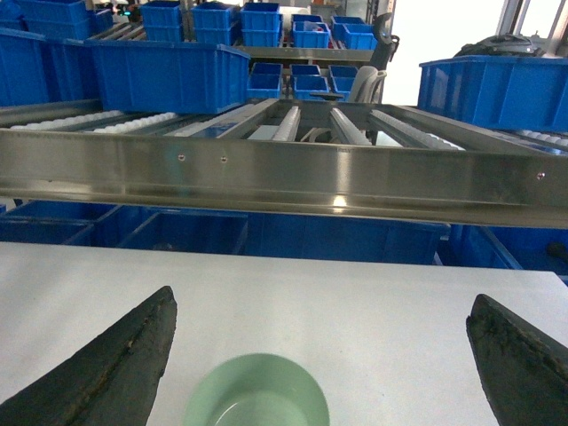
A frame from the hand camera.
Camera-to-point (145, 280) range? (in metres)
0.495 m.
Looking at this photo, what's the depth of point (191, 295)? (in metres)
0.472 m.
How far is it from point (547, 306) over to point (145, 280)? (in metres)
0.554 m.
